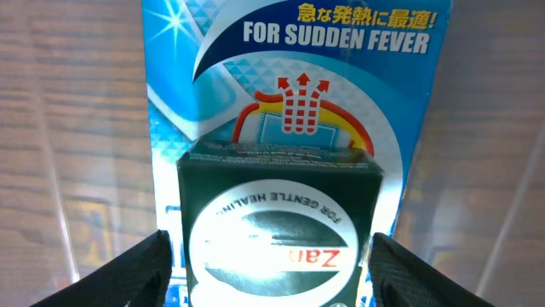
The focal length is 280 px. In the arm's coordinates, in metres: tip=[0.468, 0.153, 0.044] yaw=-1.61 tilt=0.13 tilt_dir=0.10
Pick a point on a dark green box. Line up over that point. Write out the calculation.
Dark green box: at (281, 205)
Going straight down, the gripper lands at: (269, 253)
Error right in the picture ~ 0.003 m
Error up in the picture ~ 0.021 m
Picture right, in the arm's axes = (cos(yaw), sin(yaw)) = (cos(-1.61), sin(-1.61)) = (-0.039, -0.999)
Picture up, in the arm's axes = (-sin(yaw), cos(yaw)) = (0.999, -0.039)
Move = error right * picture right + error up * picture up = 0.003 * (-0.039, -0.999) + 0.021 * (0.999, -0.039) = (0.021, -0.004) m
Goal = tip + move = (0.468, 0.153) + (0.021, -0.004) = (0.489, 0.149) m
Length of the move = sqrt(0.021**2 + (-0.004)**2) = 0.021 m
Lined up already (within 0.02 m)? 0.021 >= 0.02, so no
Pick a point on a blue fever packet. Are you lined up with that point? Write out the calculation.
Blue fever packet: at (298, 78)
Going straight down, the gripper lands at: (269, 253)
Error right in the picture ~ 0.009 m
Error up in the picture ~ 0.057 m
Picture right, in the arm's axes = (cos(yaw), sin(yaw)) = (cos(-1.61), sin(-1.61)) = (-0.039, -0.999)
Picture up, in the arm's axes = (-sin(yaw), cos(yaw)) = (0.999, -0.039)
Move = error right * picture right + error up * picture up = 0.009 * (-0.039, -0.999) + 0.057 * (0.999, -0.039) = (0.057, -0.011) m
Goal = tip + move = (0.468, 0.153) + (0.057, -0.011) = (0.525, 0.142) m
Length of the move = sqrt(0.057**2 + (-0.011)**2) = 0.058 m
Lined up (within 0.02 m)? 0.058 >= 0.02, so no
